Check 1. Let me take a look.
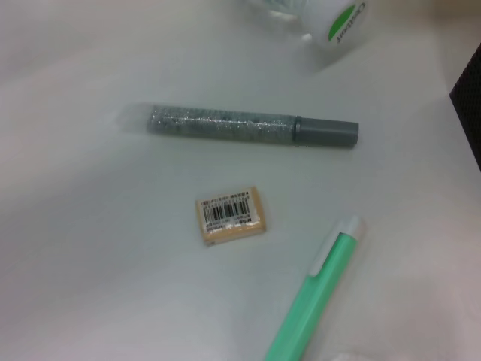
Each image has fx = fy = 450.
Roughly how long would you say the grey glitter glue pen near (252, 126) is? I'd put the grey glitter glue pen near (252, 126) at 131 mm.
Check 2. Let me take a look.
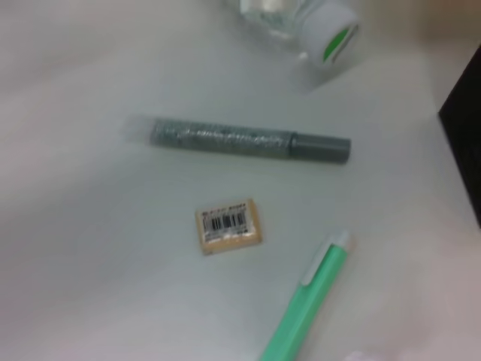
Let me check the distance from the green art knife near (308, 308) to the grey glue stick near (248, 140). I'd say 94 mm.
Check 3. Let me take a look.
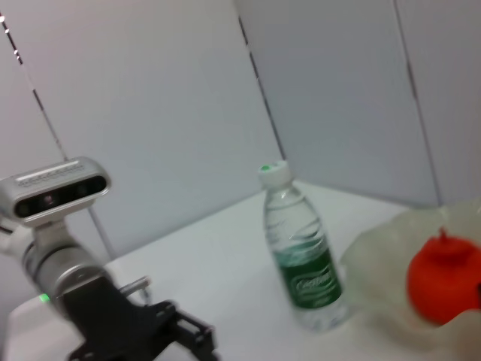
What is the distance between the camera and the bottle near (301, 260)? 436 mm.
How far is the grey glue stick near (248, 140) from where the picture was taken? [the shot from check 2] It's about 251 mm away.
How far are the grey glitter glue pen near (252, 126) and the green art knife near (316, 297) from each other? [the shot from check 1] Straight line: 92 mm.
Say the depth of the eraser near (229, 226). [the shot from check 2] Around 233 mm.
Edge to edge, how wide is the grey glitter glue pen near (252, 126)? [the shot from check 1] Probably around 16 mm.
